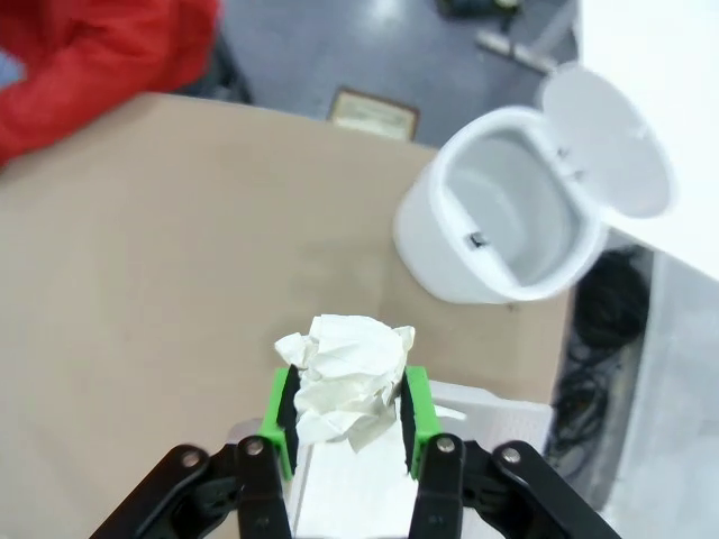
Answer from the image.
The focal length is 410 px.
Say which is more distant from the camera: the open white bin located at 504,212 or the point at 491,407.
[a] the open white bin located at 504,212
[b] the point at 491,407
a

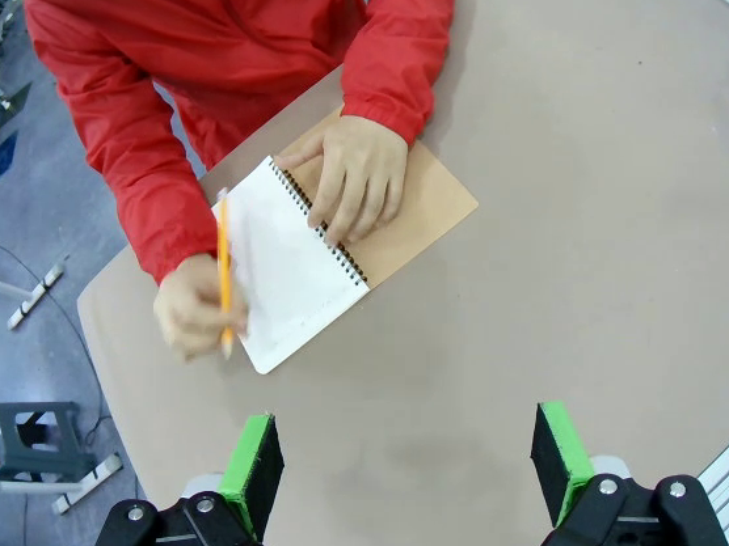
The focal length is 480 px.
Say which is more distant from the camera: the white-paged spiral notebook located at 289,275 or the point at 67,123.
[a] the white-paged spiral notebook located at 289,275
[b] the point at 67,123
b

